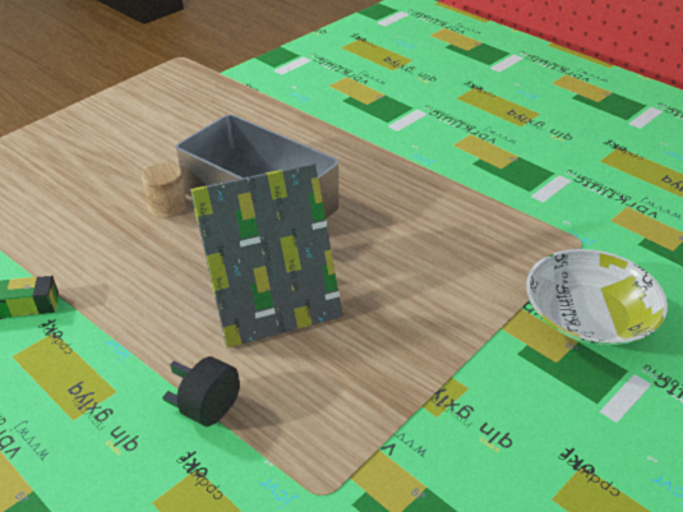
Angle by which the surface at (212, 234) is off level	62 degrees
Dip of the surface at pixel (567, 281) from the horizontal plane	38 degrees
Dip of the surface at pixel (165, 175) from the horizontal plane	1 degree
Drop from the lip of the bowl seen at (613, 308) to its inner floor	0.02 m
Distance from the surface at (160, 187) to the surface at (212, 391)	0.22 m
